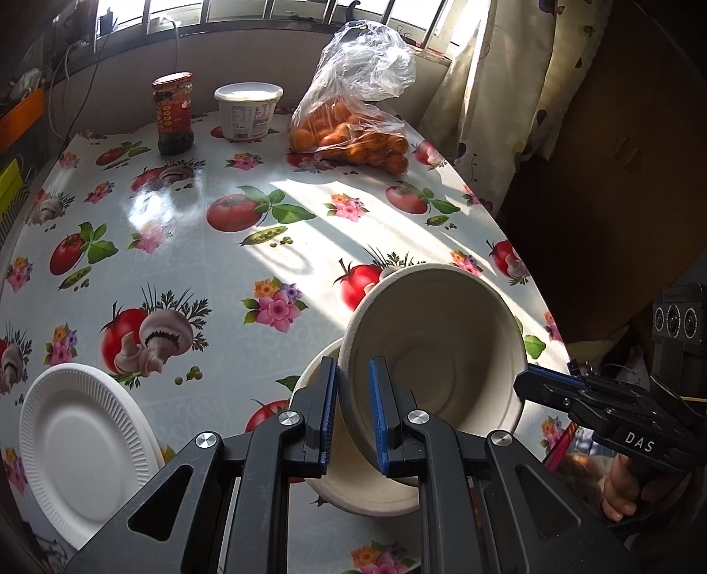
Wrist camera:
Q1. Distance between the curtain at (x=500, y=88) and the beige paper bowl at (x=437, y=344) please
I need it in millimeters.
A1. 583 mm

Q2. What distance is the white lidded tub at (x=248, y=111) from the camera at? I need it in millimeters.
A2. 335 mm

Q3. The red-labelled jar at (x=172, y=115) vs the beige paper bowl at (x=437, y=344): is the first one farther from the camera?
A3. yes

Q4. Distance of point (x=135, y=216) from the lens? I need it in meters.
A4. 0.250 m

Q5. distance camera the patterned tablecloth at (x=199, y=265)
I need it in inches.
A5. 9.6 in

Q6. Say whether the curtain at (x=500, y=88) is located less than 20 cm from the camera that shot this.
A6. no

